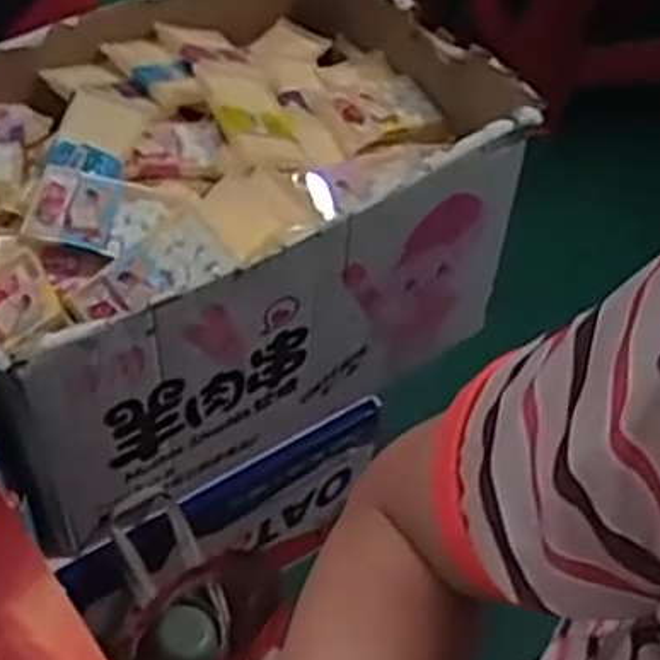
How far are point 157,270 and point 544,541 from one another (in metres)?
0.539

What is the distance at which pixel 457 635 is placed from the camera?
37.5 centimetres

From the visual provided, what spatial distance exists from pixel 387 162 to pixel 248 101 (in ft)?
0.470

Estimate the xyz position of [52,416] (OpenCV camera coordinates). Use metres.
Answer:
(-0.220, 0.069, 0.778)

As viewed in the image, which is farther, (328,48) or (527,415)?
(328,48)

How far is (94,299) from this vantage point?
788mm

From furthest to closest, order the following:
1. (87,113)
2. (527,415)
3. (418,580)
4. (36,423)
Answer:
(87,113), (36,423), (418,580), (527,415)

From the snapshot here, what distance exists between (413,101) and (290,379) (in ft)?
1.014

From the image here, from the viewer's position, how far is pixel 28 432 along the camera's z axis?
2.644ft

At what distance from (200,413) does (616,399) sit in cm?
66.1

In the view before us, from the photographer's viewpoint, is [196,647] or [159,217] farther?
[196,647]

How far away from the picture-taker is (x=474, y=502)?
340 mm

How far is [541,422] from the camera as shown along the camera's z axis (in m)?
0.315

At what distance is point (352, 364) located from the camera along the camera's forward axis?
1007 millimetres

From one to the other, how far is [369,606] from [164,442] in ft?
1.809

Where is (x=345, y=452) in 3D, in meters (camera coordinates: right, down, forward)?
(0.017, 0.135, 1.103)

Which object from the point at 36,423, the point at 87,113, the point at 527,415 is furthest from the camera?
the point at 87,113

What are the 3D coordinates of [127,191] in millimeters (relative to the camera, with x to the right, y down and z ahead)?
(-169, -115, 826)

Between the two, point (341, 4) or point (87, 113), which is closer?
point (87, 113)

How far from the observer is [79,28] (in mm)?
995

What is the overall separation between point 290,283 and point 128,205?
0.150 metres

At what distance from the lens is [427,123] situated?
1.024m

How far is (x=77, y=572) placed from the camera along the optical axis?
969 millimetres
